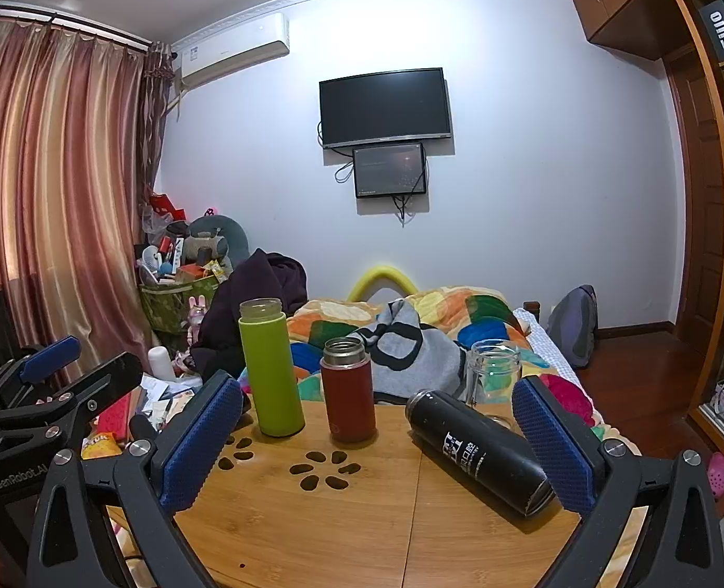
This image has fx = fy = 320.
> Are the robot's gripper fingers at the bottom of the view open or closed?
The gripper is open.
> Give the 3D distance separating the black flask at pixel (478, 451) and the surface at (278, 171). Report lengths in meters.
The distance is about 2.00 m.
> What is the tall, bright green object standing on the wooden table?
A green bottle
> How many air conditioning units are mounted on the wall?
One
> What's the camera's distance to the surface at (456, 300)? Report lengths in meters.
Depth: 1.07 m.
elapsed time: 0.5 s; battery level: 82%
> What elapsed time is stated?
0.5 s
